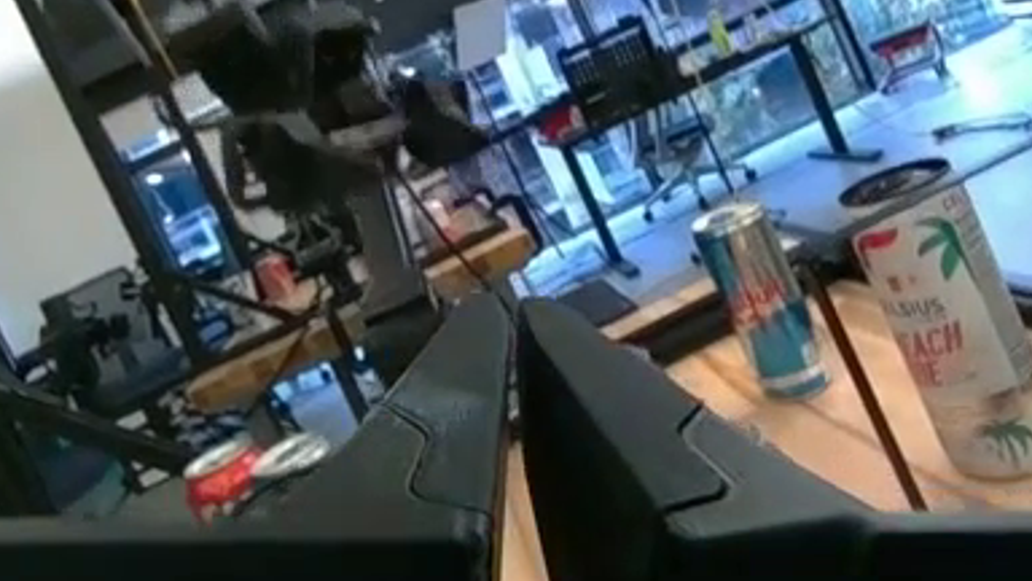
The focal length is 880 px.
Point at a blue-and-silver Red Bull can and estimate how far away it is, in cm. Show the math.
Location: (745, 256)
Edge pixels: (721, 207), (808, 395)
Size in the image = √((808 - 721)² + (395 - 207)²) = 207 px
Physical size ≈ 14.2 cm
Depth = focal length × physical size / size in the image = 880 × 14.2 / 207 = 60.4 cm
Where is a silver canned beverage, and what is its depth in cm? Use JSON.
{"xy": [928, 262], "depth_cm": 41.5}
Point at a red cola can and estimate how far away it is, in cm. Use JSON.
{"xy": [219, 472], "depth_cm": 64.4}
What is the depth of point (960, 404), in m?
0.428
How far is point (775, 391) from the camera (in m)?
0.610
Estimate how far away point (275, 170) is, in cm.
51.1
